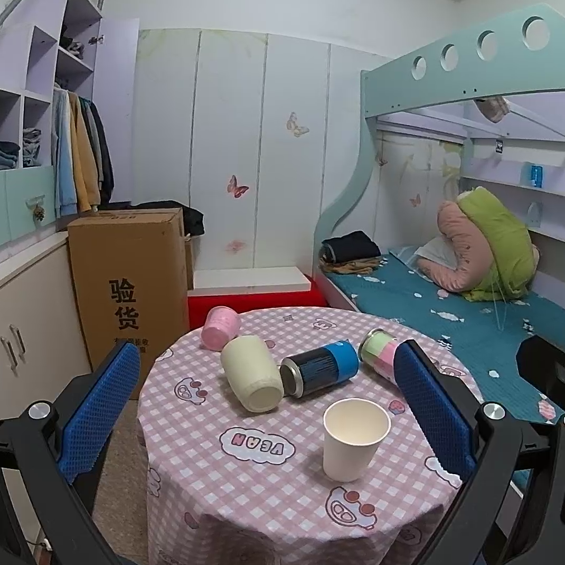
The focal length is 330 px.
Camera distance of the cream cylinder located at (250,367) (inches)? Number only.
16.8
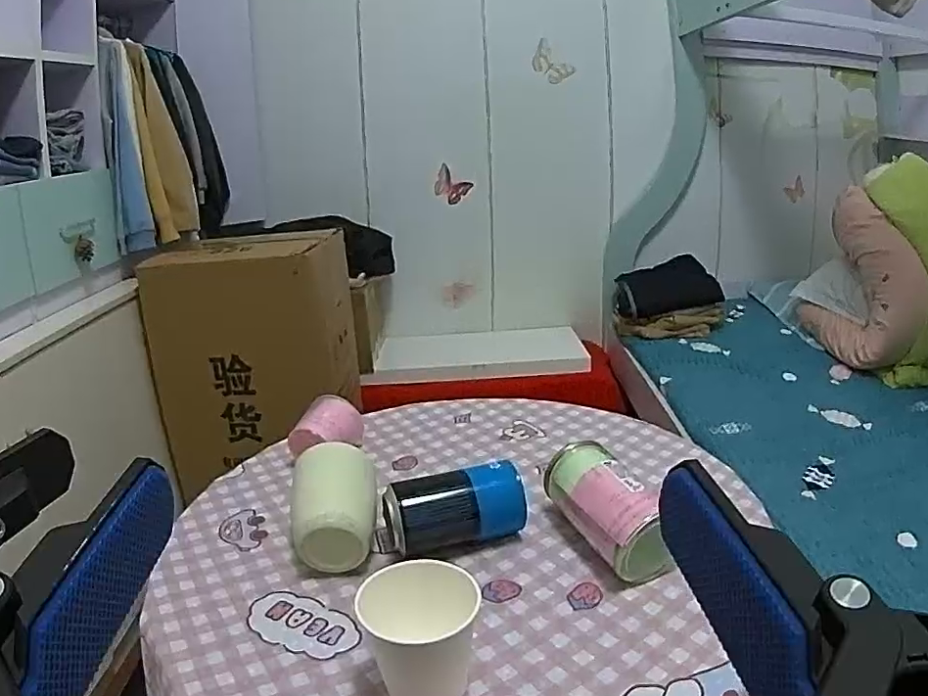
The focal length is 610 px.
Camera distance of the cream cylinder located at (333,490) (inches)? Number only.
18.8
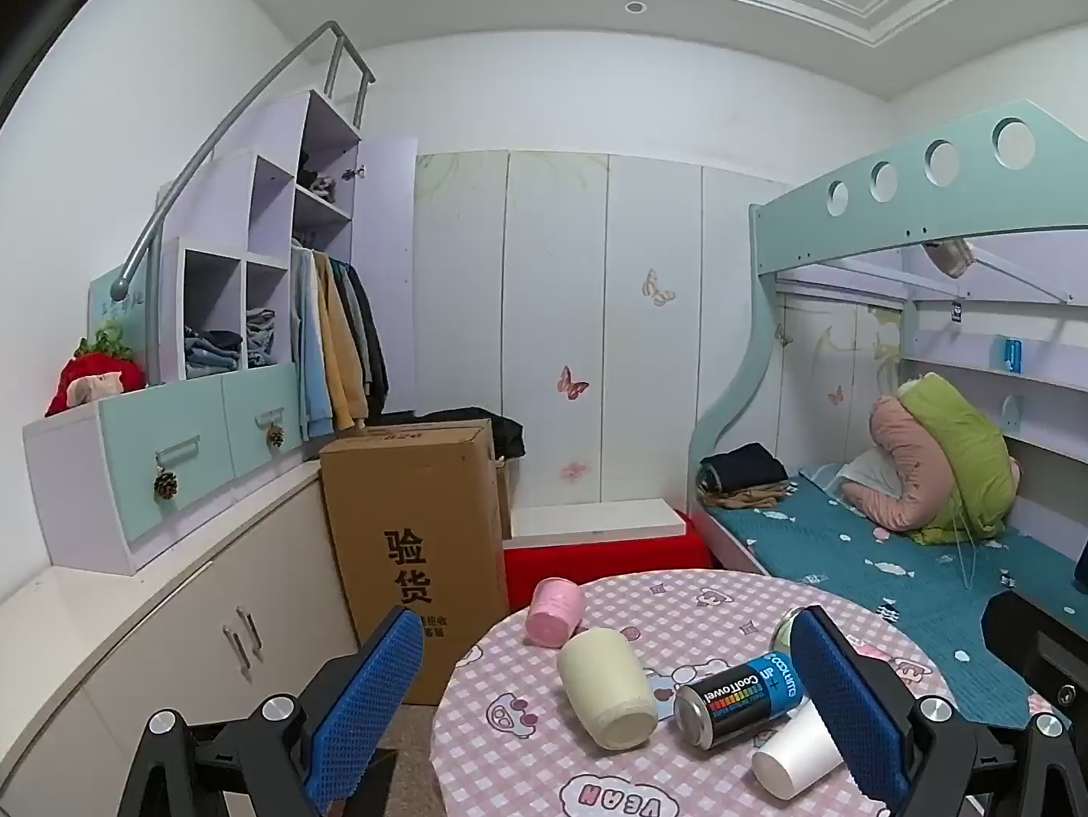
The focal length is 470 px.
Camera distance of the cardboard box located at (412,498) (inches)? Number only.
43.4
